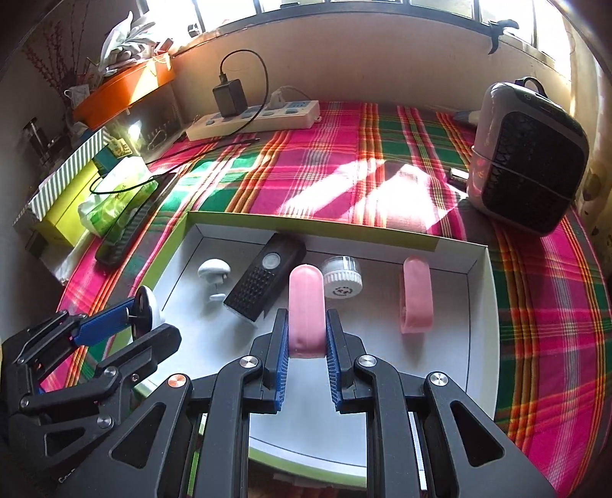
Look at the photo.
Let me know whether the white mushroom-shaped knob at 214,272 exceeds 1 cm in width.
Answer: Yes.
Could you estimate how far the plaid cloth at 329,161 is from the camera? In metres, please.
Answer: 0.254 m.
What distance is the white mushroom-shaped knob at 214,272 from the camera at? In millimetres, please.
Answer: 162 mm.
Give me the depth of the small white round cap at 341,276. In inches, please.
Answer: 5.4 in.
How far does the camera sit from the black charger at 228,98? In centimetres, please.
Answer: 32.0 cm.
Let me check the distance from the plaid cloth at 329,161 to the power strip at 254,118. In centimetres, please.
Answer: 17.2 cm.
